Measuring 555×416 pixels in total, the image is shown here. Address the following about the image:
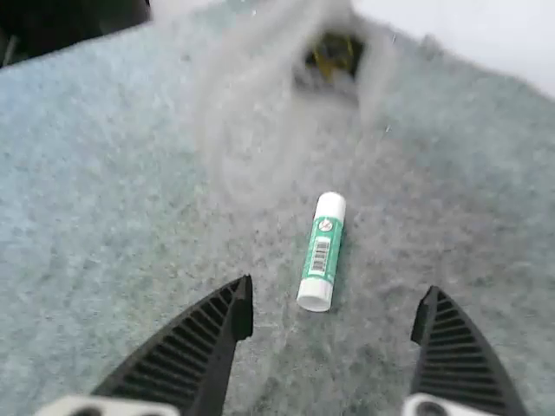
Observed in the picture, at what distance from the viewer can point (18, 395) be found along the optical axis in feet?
0.738

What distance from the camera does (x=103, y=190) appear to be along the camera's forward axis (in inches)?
12.87

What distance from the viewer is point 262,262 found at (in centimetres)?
27.7

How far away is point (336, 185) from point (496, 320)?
155 mm

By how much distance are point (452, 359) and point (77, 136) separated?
0.386 m

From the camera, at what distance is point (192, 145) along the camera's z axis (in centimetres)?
36.5

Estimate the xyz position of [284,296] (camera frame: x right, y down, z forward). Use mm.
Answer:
(0, 58, 258)

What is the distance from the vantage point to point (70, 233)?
0.298 meters

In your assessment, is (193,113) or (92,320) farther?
(193,113)

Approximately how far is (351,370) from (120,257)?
17.5 centimetres

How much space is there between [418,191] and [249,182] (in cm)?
14.6

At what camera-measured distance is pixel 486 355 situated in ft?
0.282

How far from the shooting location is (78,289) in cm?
26.6

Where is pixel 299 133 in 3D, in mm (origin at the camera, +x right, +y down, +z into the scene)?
(15, -75, 385)

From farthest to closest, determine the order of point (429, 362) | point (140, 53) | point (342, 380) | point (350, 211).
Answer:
point (140, 53) > point (350, 211) > point (342, 380) > point (429, 362)

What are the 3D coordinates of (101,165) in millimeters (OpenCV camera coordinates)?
(-162, -39, 348)

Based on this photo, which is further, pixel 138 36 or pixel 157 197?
pixel 138 36

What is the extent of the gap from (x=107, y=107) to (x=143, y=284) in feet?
0.744

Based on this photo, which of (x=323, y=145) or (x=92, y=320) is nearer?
(x=92, y=320)

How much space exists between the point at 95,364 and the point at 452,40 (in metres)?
0.509

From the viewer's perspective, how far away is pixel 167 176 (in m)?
0.336

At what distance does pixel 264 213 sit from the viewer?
1.018 ft

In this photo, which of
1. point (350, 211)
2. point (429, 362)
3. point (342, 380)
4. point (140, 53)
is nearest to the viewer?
point (429, 362)
